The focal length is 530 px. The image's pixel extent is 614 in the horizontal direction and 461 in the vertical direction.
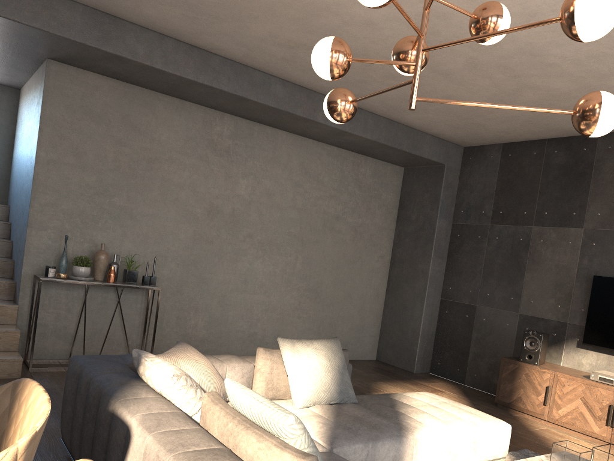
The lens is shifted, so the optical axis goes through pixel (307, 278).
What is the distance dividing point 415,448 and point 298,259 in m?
3.66

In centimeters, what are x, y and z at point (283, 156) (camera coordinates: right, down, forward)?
(-28, -146, 629)

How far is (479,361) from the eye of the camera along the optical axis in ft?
21.5

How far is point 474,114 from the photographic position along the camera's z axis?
5.57m

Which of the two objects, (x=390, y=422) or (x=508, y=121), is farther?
(x=508, y=121)

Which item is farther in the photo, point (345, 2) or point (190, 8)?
point (190, 8)

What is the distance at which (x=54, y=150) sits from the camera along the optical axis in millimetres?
4862

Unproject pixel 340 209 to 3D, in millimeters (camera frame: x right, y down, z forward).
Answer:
(441, -901, 6888)

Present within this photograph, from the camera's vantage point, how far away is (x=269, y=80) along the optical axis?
5228 mm

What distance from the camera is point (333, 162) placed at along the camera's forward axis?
22.1 ft

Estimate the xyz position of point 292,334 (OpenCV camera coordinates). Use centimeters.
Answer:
(-18, 70, 668)

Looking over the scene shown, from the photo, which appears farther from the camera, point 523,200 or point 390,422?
point 523,200

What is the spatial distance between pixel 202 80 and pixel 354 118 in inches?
72.0

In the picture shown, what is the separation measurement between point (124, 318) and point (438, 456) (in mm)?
3464

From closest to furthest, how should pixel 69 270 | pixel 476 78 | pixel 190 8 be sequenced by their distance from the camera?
pixel 190 8 < pixel 476 78 < pixel 69 270

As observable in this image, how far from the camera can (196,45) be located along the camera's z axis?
4733 mm

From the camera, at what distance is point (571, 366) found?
18.5ft

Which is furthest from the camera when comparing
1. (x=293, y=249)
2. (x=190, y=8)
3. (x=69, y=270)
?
(x=293, y=249)

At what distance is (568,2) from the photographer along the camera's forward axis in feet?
5.96

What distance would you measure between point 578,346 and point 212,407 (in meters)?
4.71

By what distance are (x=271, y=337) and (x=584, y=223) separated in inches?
147

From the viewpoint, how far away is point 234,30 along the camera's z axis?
14.1 feet

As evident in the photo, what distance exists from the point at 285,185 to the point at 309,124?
2.78 feet
